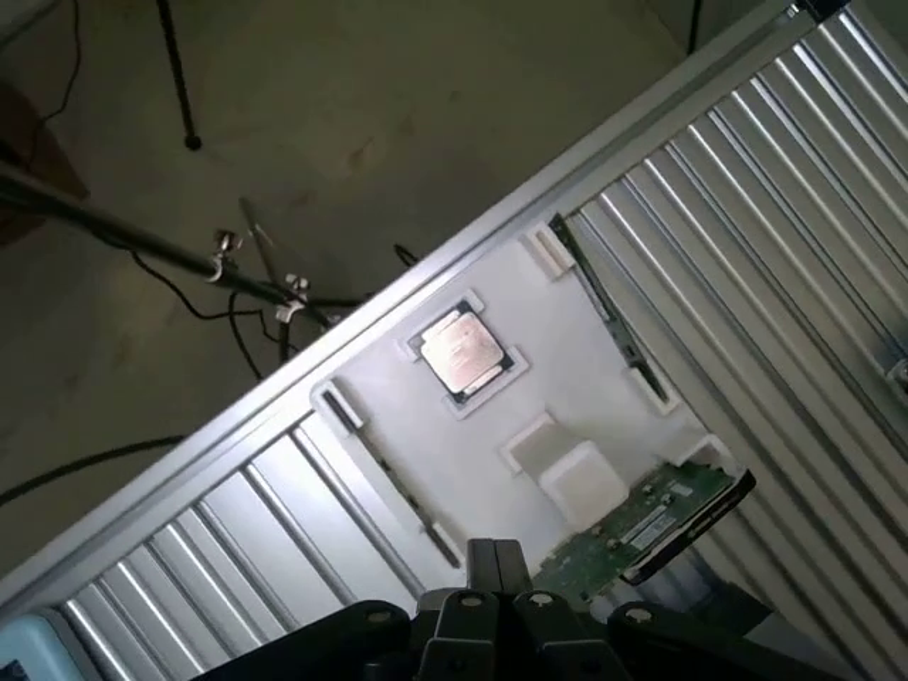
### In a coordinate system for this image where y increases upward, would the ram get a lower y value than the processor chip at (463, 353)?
yes

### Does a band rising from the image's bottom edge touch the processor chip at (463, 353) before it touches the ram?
no

